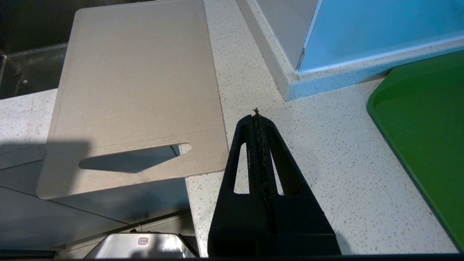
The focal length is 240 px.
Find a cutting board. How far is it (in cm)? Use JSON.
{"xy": [139, 102], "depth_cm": 35.1}
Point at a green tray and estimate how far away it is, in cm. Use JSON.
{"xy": [416, 100], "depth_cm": 37.5}
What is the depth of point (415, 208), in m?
0.280
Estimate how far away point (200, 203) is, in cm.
28.3
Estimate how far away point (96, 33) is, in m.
0.430
